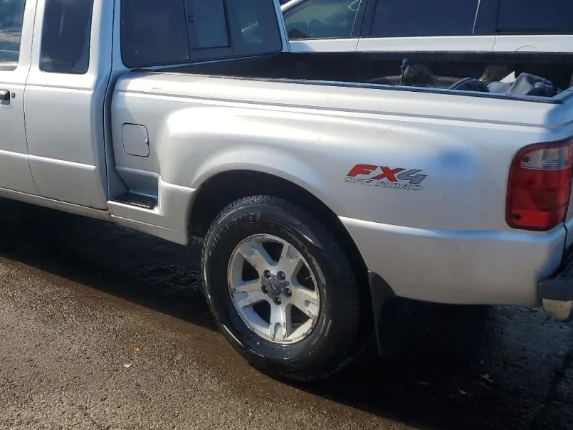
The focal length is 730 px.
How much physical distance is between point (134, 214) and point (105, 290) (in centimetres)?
85

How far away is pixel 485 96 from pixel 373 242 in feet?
2.36

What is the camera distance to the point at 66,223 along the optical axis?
585 centimetres

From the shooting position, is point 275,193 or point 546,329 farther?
point 546,329

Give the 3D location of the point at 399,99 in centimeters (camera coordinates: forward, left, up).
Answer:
(295, -45, 46)

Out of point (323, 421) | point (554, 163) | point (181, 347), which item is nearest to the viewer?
point (554, 163)

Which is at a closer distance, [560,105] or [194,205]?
[560,105]

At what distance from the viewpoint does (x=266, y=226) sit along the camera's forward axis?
10.9 ft

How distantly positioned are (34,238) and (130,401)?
2.59 m

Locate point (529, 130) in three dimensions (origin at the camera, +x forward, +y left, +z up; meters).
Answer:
(2.68, -0.87, 0.30)

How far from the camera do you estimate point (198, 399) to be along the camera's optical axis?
3.35 m

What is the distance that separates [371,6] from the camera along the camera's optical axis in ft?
22.5

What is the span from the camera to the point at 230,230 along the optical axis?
135 inches

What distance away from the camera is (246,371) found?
363 centimetres

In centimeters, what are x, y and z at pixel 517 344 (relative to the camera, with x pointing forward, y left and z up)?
(393, -120, -68)

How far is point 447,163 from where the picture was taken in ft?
9.13

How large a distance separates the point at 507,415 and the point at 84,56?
2.81 metres

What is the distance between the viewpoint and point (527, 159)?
2.69 meters

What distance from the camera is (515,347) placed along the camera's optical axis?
3.90 m

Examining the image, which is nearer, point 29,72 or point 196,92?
point 196,92

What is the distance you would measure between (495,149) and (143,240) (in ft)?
11.0

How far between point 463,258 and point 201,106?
1.42 metres

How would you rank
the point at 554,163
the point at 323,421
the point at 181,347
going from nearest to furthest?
the point at 554,163
the point at 323,421
the point at 181,347
